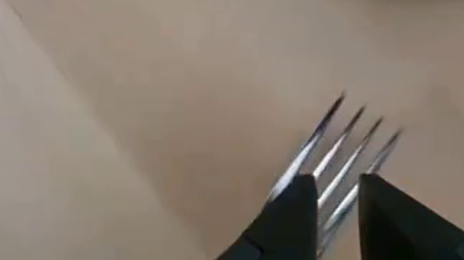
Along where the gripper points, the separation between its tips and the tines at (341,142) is 47 millimeters.
